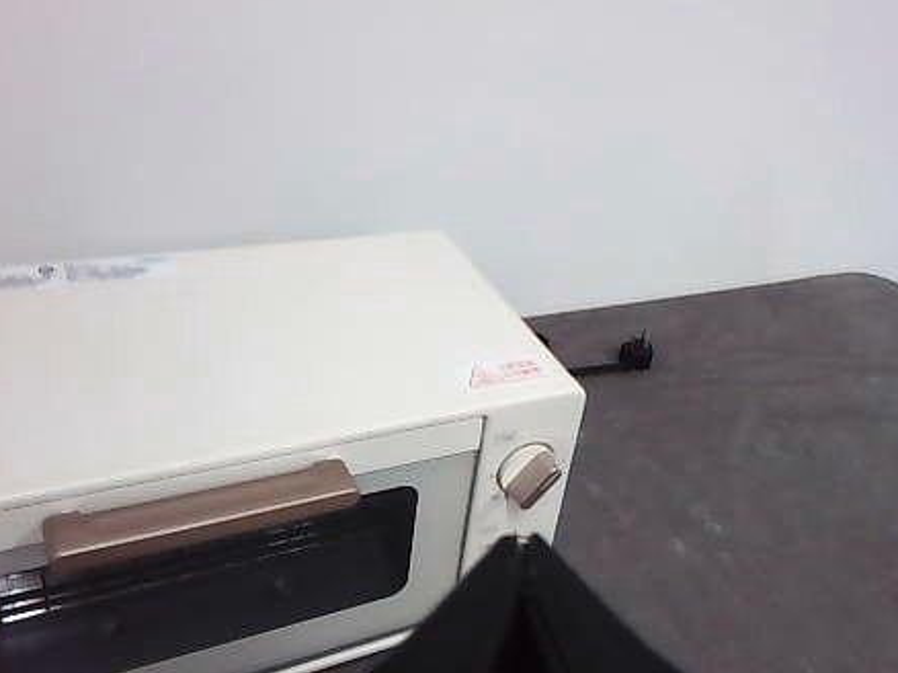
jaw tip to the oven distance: 13.2 in
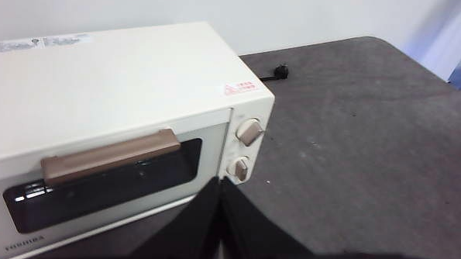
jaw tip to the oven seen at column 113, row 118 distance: 10.9 in
